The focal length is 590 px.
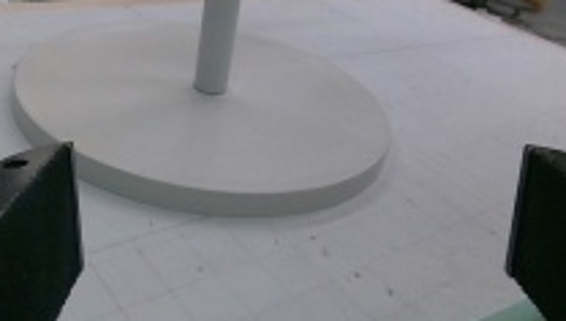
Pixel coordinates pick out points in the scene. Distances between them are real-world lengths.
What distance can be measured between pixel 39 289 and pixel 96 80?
9.72 inches

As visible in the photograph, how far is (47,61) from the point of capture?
32.0 cm

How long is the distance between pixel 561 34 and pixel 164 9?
10.555ft

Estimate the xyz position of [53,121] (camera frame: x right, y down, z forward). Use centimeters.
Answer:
(-10.7, -1.8, 26.7)

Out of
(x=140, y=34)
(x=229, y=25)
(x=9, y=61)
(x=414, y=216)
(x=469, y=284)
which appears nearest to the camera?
(x=469, y=284)

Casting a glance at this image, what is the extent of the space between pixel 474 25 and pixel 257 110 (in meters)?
0.383

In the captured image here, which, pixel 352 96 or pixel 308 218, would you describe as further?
pixel 352 96

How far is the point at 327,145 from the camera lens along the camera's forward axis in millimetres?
304

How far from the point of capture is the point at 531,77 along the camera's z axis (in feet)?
1.674

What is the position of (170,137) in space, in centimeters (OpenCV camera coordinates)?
(-5.4, -1.1, 27.7)

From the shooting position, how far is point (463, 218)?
0.294 meters

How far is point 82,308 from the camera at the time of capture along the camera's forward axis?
0.193 m

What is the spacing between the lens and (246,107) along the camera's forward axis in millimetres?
323

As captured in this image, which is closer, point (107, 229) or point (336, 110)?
point (107, 229)

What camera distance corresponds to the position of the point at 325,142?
0.307 meters

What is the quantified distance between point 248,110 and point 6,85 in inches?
5.18

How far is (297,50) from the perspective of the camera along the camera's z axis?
414 mm

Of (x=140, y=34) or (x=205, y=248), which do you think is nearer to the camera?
(x=205, y=248)

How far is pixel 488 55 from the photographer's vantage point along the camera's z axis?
0.542m

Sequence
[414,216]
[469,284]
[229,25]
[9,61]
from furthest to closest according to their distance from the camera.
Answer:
[9,61]
[229,25]
[414,216]
[469,284]

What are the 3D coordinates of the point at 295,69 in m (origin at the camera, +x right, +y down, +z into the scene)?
(0.007, -0.059, 0.383)

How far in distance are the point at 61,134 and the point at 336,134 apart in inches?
5.53

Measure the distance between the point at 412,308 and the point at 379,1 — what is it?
46.1cm
